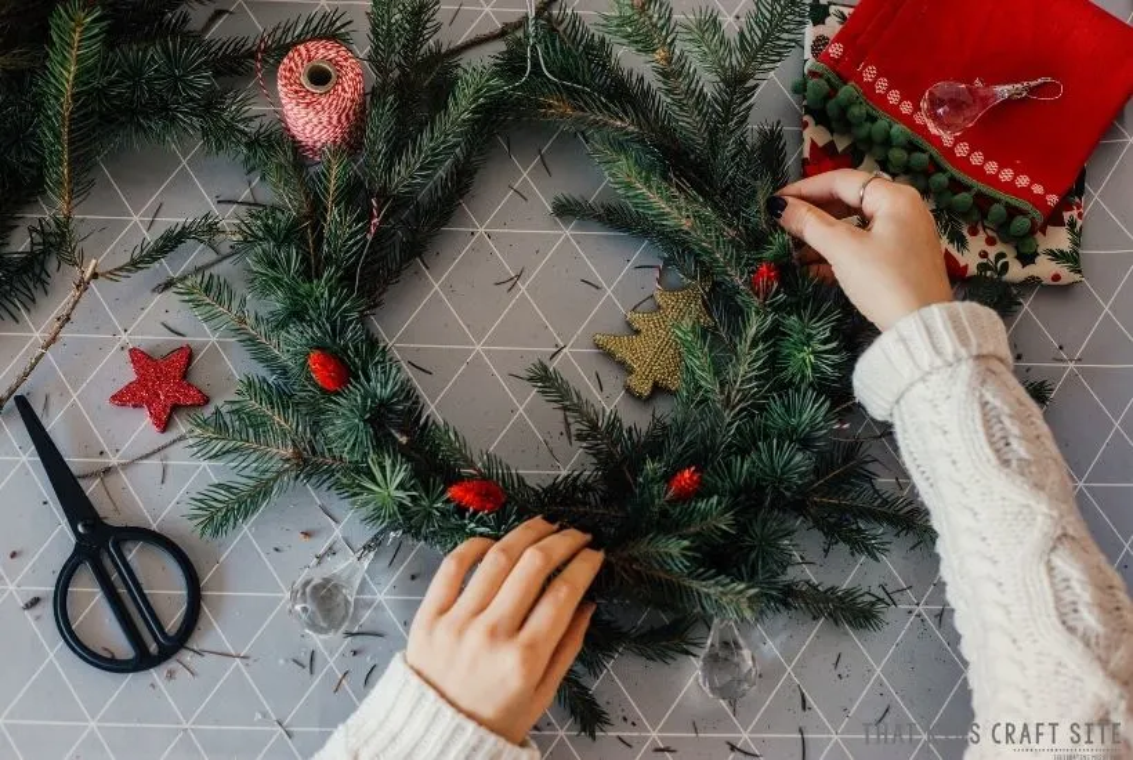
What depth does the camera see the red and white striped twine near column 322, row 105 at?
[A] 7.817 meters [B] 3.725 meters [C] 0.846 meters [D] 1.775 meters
C
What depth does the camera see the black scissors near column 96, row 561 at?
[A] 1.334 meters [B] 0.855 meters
B
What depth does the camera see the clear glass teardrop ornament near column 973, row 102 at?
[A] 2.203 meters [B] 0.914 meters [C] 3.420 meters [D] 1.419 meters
B
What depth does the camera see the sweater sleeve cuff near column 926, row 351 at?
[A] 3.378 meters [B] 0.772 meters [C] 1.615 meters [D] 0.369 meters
B
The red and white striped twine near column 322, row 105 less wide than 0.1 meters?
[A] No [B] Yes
B
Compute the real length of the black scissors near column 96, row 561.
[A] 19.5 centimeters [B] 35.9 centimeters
A
